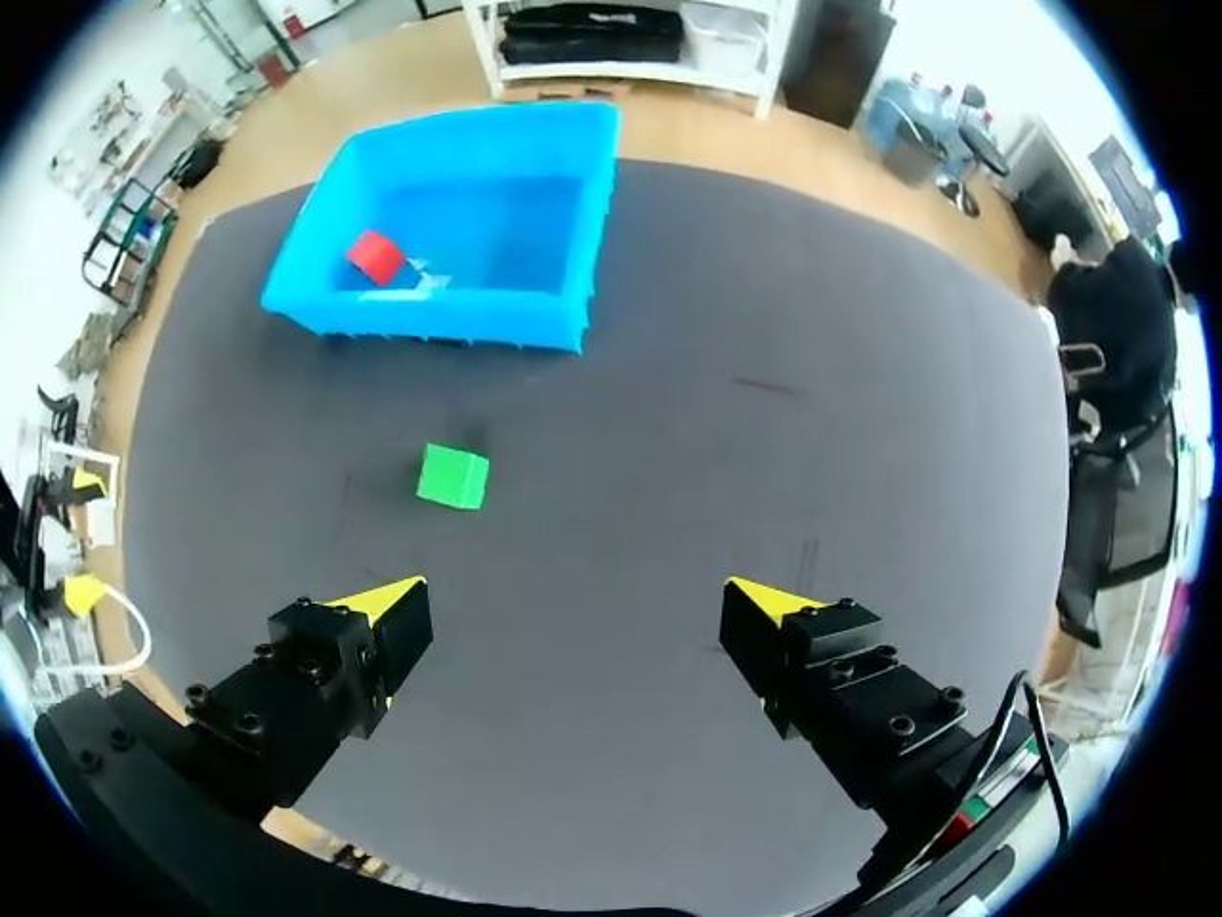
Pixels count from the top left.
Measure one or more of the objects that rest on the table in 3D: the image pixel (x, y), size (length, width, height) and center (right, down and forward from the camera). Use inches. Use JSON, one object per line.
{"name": "green cube", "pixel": [453, 478], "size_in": [1.3, 1.2, 1.2], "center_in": [-3.4, 0.5, 8.7]}

